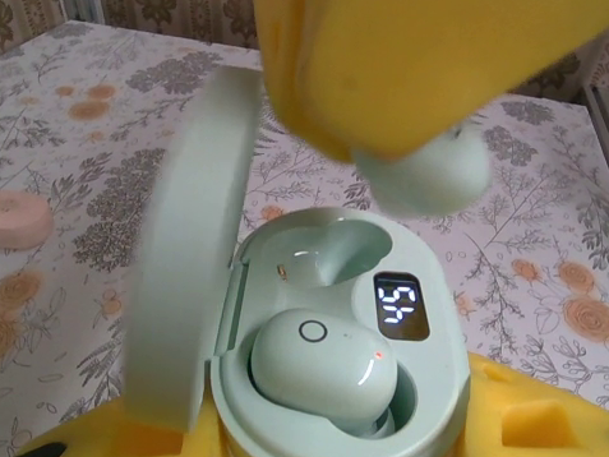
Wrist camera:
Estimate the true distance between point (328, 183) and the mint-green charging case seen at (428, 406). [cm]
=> 38.2 centimetres or so.
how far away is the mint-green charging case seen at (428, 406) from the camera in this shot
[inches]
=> Depth: 2.7 inches.
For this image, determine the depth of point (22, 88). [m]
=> The depth is 0.548 metres.
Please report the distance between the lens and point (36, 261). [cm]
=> The camera is 36.3 centimetres from point (36, 261).
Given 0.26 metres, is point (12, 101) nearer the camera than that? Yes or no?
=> no
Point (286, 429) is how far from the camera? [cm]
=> 6.6 centimetres.
